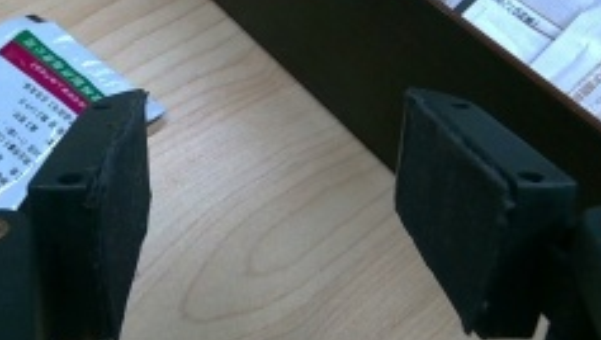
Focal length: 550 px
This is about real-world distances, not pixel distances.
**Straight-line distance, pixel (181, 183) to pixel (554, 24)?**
approx 12.0 cm

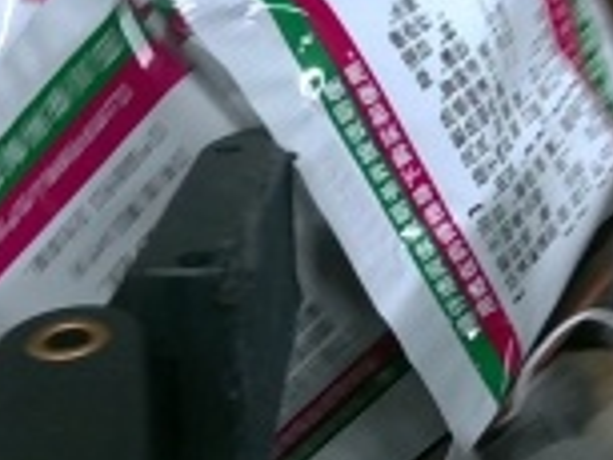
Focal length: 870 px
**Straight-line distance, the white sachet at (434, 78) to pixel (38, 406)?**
approx 7.4 cm

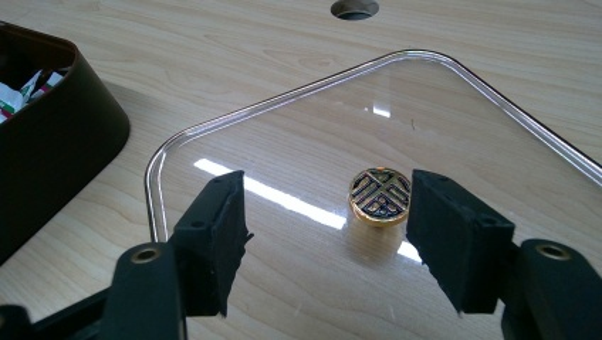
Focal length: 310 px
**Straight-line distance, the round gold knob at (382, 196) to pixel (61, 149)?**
approx 19.5 cm

